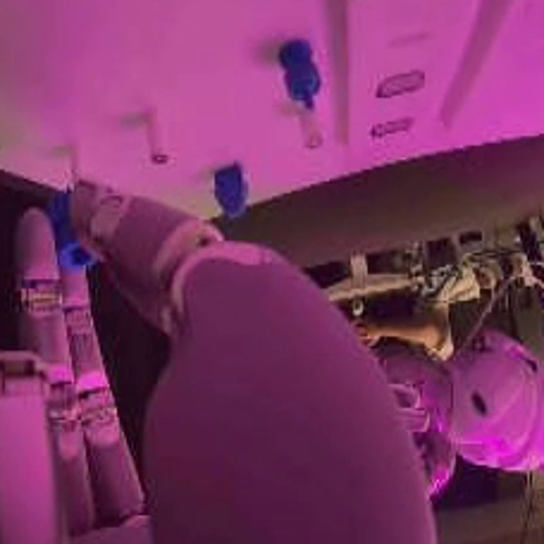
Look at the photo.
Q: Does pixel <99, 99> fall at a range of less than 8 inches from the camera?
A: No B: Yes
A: B
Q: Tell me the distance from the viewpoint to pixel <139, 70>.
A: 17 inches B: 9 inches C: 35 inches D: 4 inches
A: D
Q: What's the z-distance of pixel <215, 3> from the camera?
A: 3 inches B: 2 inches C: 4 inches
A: C
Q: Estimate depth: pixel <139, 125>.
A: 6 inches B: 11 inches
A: A
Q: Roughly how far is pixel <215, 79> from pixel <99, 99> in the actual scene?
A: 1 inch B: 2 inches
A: B
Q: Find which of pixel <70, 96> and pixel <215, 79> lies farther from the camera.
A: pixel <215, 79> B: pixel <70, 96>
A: A
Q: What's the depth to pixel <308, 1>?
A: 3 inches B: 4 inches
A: B
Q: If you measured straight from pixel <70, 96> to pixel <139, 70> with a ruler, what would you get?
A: 1 inch
